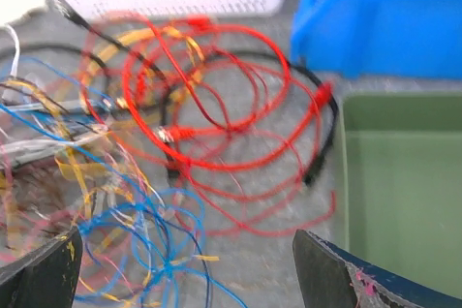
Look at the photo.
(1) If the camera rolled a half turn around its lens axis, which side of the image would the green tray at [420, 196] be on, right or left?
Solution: Left.
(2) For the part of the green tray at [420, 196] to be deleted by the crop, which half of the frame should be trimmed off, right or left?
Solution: Right.
